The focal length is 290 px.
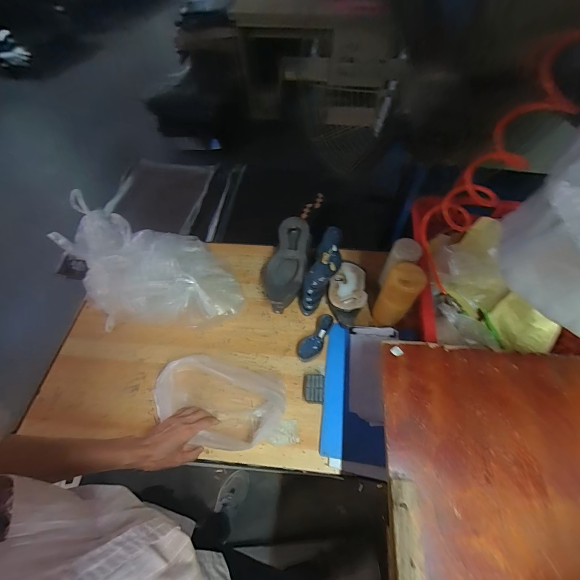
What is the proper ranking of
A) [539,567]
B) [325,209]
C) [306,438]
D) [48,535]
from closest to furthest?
[48,535] → [539,567] → [306,438] → [325,209]

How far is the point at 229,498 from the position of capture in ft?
3.754

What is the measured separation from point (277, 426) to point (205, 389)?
0.664 ft

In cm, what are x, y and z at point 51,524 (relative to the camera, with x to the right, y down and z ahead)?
(-22.1, 21.7, 26.5)

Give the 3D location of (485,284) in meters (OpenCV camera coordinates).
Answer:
(0.485, -0.013, 0.709)

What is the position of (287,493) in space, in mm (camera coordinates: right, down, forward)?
(-10, 926, 1296)

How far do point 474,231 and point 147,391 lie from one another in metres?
0.933

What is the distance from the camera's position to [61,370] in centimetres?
73.2

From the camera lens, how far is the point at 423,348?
20.44 inches

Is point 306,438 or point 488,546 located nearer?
point 488,546

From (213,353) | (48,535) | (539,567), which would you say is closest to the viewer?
(48,535)

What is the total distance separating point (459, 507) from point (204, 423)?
451mm

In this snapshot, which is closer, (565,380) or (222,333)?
(565,380)

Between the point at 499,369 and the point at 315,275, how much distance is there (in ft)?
1.269

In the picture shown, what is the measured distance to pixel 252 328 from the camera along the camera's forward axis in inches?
31.13

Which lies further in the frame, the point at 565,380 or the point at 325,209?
the point at 325,209

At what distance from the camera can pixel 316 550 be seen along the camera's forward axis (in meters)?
1.054

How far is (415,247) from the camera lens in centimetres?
64.8

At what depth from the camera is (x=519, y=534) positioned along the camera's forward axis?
1.244 ft

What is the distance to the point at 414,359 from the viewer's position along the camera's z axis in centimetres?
50.7

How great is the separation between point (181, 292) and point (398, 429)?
1.931 ft

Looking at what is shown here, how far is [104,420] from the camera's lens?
0.672 metres

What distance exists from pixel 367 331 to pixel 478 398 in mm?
307
